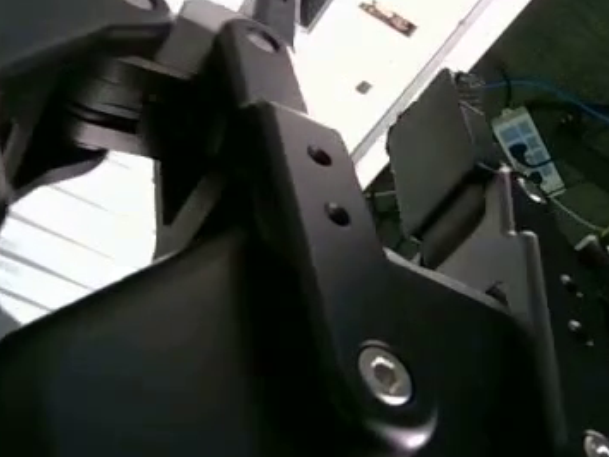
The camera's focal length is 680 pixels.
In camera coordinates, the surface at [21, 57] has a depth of 8.5 centimetres.
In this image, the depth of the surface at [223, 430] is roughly 6.6 centimetres.
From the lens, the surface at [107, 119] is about 11.3 centimetres away.
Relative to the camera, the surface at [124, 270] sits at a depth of 45.0 centimetres.
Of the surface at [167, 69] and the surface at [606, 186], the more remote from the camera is the surface at [606, 186].
